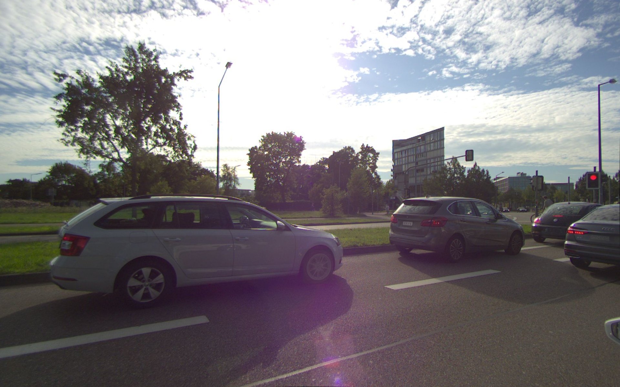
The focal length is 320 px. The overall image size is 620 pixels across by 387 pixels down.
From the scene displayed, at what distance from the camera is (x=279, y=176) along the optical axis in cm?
7791

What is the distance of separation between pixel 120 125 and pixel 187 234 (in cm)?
2020

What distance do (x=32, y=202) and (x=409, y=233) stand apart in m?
69.5

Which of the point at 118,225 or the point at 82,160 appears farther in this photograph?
the point at 82,160

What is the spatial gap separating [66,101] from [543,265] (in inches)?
854

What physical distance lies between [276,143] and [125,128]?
193 ft

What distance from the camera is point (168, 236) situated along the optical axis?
436 cm

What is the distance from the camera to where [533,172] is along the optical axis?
2112 centimetres

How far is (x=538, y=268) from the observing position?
7098 millimetres

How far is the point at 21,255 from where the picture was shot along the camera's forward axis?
619cm

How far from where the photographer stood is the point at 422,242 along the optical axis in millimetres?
7582

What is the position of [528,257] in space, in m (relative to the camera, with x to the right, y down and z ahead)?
(5.47, 1.51, 8.05)

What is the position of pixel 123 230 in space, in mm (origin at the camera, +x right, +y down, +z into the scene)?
(-2465, 438, 4139)

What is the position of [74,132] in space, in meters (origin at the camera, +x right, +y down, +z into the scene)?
(-14.68, -3.75, 19.59)

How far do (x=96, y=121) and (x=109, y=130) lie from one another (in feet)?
4.30

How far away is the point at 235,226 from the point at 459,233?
5.76 metres

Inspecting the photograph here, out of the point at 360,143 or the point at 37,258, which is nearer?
the point at 37,258

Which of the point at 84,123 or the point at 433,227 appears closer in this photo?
the point at 433,227

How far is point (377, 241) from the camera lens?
941cm

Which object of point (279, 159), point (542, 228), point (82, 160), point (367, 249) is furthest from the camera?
point (279, 159)

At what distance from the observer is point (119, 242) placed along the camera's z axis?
4073 mm

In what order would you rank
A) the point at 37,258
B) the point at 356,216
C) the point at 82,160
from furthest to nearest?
the point at 356,216, the point at 82,160, the point at 37,258

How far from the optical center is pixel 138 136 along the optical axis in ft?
70.3
